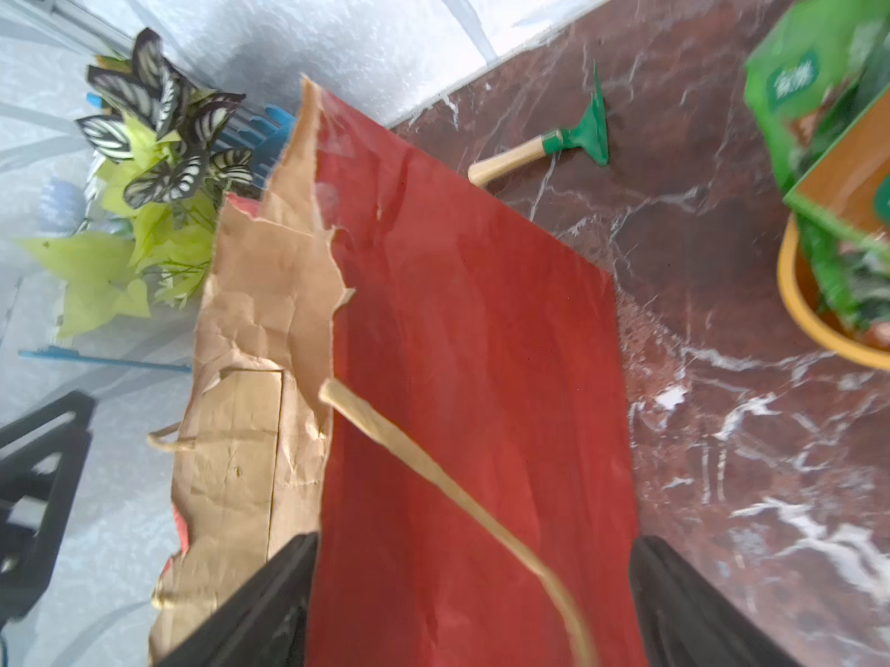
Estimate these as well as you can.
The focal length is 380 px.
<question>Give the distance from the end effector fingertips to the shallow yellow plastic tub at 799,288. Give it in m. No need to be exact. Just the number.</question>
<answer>0.22</answer>
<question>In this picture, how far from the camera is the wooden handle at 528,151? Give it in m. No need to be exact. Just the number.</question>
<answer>0.38</answer>
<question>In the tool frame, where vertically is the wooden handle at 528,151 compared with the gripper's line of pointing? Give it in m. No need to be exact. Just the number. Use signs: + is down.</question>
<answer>-0.07</answer>
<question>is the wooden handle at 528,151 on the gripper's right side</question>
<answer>yep</answer>
